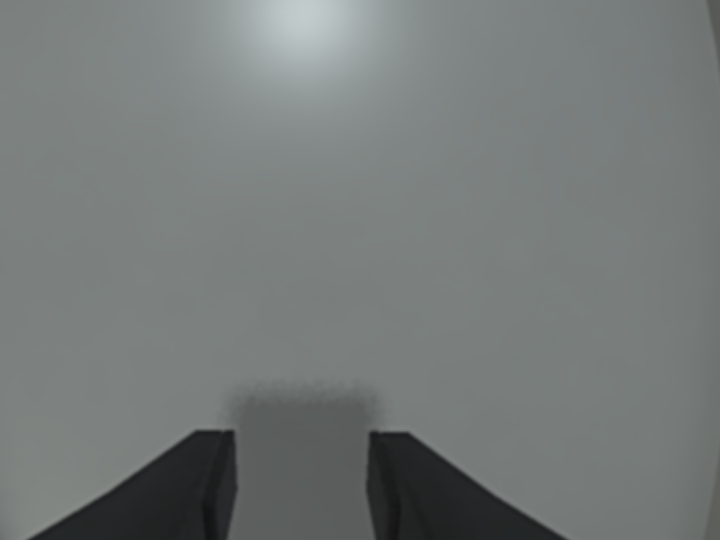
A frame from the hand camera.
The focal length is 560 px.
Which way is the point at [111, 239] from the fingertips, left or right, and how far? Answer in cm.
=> 5.9 left
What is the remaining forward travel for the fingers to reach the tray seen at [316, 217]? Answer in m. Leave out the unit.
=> 0.068
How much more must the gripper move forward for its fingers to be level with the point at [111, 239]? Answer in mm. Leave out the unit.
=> 68
